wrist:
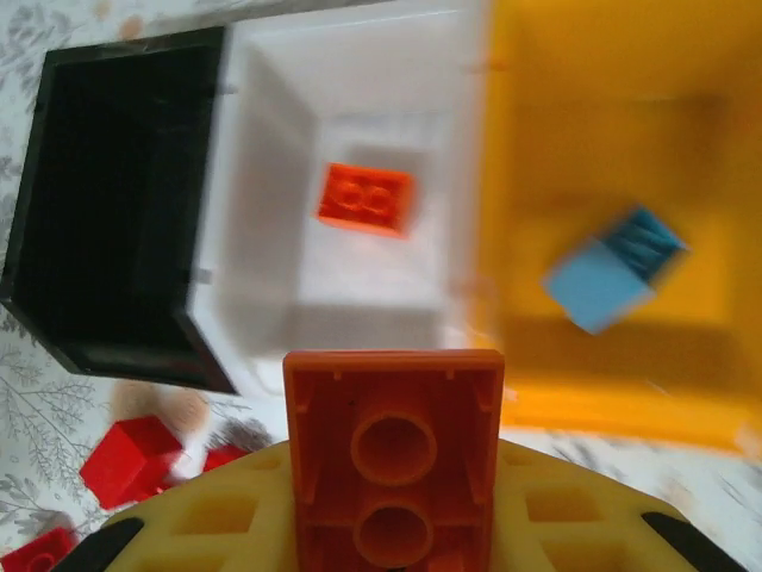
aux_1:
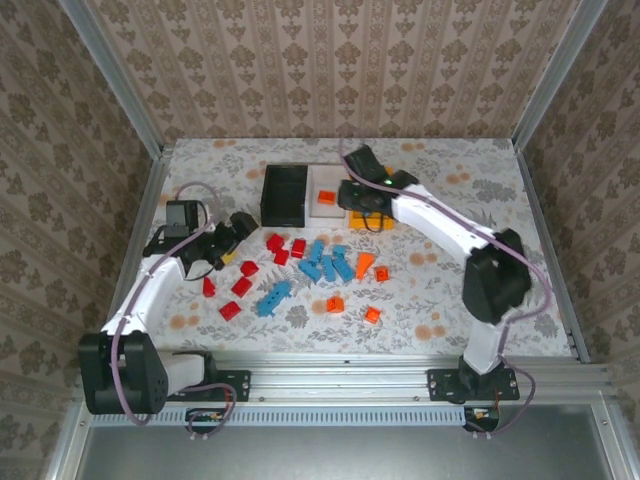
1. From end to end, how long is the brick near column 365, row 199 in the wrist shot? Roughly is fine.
5 centimeters
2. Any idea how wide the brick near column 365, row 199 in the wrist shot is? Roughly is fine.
3 centimeters
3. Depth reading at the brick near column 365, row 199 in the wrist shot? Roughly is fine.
25 centimeters
